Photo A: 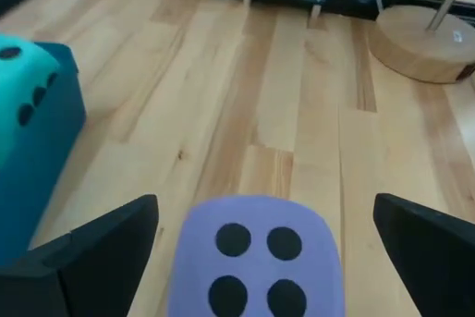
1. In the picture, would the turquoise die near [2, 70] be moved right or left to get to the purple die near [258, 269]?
right
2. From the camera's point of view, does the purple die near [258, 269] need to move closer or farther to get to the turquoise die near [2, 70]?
farther
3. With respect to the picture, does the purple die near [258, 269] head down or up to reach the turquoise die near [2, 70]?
up
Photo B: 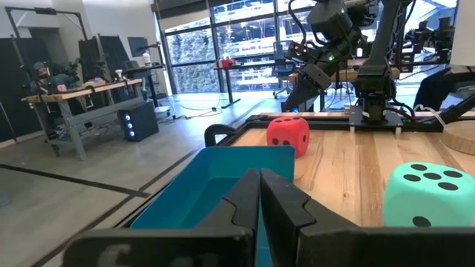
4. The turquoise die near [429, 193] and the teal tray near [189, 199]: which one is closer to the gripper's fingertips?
turquoise die
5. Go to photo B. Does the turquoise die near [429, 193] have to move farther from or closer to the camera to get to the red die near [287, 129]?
farther
